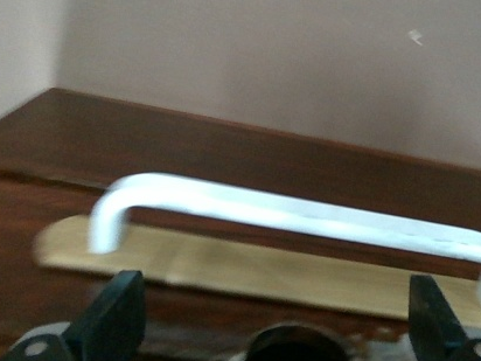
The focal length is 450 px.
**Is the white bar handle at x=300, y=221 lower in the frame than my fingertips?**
no

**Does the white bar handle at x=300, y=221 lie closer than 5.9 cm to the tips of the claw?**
yes

